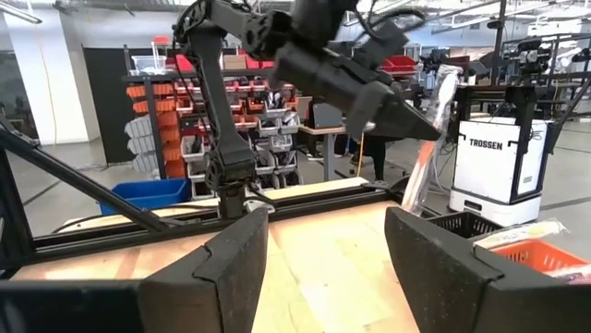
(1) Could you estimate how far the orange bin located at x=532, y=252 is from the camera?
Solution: approximately 39.1 centimetres
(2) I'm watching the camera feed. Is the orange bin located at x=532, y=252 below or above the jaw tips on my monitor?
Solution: below
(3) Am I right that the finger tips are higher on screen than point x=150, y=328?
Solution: yes
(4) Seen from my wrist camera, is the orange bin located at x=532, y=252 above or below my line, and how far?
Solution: down: 18.8 centimetres
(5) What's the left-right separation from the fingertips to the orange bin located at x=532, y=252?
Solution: right: 30.1 centimetres
